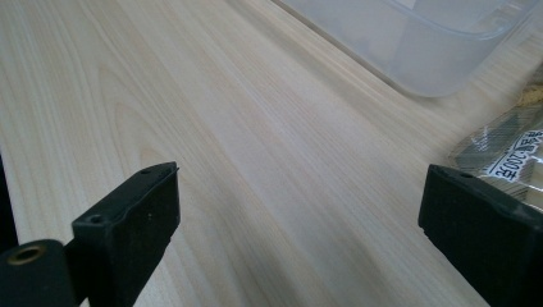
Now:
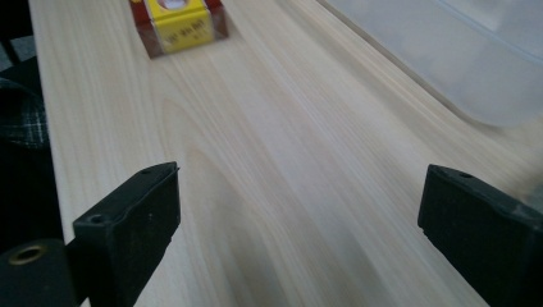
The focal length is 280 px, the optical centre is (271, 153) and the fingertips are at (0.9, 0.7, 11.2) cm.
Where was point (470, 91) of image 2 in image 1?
[404, 66]
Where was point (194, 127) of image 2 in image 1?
[146, 127]
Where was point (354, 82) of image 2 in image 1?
[300, 69]
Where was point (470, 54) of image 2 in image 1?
[397, 31]
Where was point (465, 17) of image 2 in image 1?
out of view
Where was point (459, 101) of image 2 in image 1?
[398, 78]
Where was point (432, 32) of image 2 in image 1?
[364, 14]
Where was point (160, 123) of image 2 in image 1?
[113, 126]
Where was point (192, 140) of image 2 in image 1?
[145, 139]
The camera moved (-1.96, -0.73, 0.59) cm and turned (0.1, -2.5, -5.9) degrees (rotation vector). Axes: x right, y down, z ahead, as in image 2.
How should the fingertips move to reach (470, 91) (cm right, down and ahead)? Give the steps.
In image 1: (404, 66)
Lens distortion: small
Corrected for the turn = (404, 66) rotated by (-0.1, 2.5, 5.9) degrees = (428, 80)
Disparity in x = 428 - 470 = -42 px
Pixels from centre = 428 - 271 = 157 px
Depth = (focal length · move right - pixels from centre · move ahead) / disparity = (280 · (-1.96) - 157 · 0.59) / (-42) = (-548.8 - 92.63) / (-42) = -641.43 / (-42) = 15.3 cm
Right of the camera ≈ 11.1 cm
Down from the camera ≈ -3.4 cm
Offset = (right, down, depth) - fingertips = (11.1, -3.4, 15.3) - (0.9, 0.7, 11.2) = (10.2, -4.1, 4.1) cm
Between the fingers? no
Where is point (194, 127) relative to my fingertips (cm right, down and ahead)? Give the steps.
In image 1: (146, 127)
Lens distortion: small
Corrected for the turn = (146, 127) rotated by (-0.1, 2.5, 5.9) degrees = (164, 116)
Disparity in x = 164 - 194 = -30 px
Pixels from centre = 164 - 271 = -107 px
Depth = (focal length · move right - pixels from centre · move ahead) / disparity = (280 · (-1.96) - (-107) · 0.59) / (-30) = (-548.8 - (-63.13)) / (-30) = -485.67 / (-30) = 16.2 cm
Right of the camera = (x - centre x) · depth / focal length = (194 - 271) · 16.2 / 280 = -4.5 cm
Down from the camera = (y - centre y) · depth / focal length = (127 - 153) · 16.2 / 280 = -1.5 cm
Offset = (right, down, depth) - fingertips = (-4.5, -1.5, 16.2) - (0.9, 0.7, 11.2) = (-5.4, -2.2, 5.0) cm
Between the fingers? no
